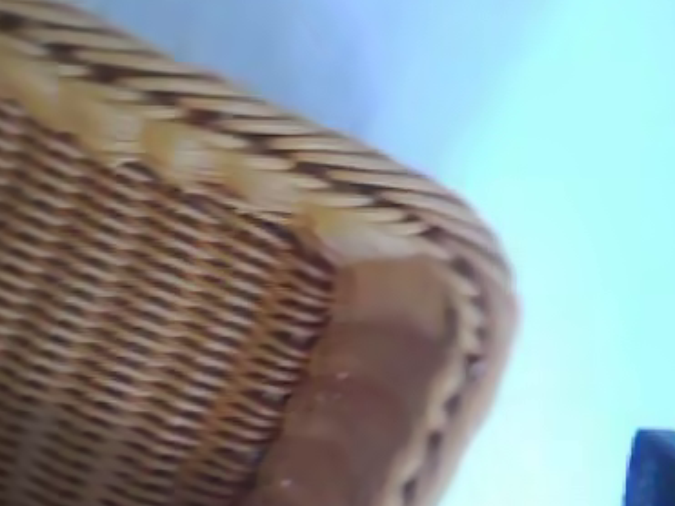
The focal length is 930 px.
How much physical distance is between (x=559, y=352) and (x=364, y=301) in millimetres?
73

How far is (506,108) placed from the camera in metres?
0.283

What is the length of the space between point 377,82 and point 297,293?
68mm

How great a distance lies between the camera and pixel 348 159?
0.199 metres

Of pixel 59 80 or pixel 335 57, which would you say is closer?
pixel 59 80

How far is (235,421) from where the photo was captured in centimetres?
28.6

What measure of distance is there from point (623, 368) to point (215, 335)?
128 mm

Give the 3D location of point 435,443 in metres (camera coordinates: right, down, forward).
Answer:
(0.022, 0.042, 0.210)

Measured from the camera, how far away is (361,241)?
237mm

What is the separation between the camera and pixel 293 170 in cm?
20.0

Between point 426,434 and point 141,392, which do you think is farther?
point 141,392

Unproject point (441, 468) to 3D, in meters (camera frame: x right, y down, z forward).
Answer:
(0.023, 0.048, 0.210)

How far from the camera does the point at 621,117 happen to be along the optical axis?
0.939 feet

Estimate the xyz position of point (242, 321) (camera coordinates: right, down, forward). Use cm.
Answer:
(-2.9, 2.1, 28.0)

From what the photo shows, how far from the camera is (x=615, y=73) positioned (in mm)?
284

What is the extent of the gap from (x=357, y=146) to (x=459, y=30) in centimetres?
9.6

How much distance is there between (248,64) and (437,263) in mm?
104

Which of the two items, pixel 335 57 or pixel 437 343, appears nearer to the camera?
pixel 437 343

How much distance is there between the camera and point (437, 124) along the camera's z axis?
283 mm

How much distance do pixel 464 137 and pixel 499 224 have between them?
0.029 meters

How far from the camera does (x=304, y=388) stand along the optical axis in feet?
0.920
